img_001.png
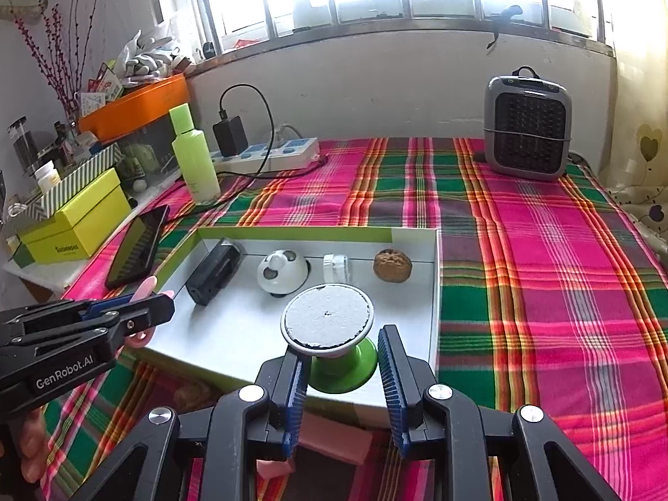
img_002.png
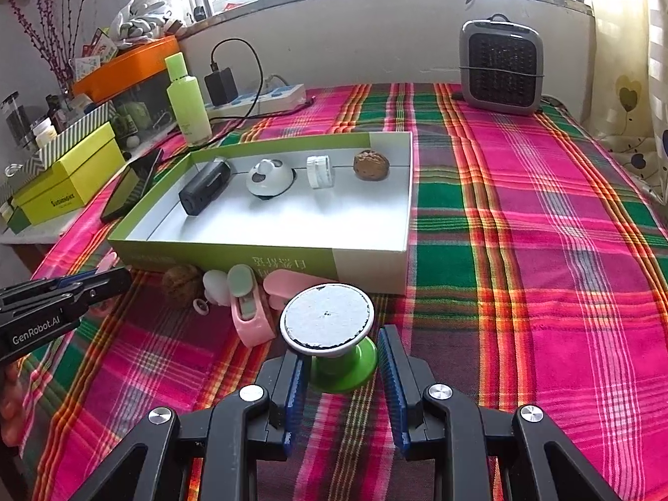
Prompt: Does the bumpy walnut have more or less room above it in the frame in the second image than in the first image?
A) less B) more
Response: A)

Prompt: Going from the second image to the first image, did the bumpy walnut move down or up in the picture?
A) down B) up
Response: A)

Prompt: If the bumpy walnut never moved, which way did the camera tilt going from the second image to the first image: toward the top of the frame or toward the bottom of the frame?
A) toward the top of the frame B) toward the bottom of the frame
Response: A)

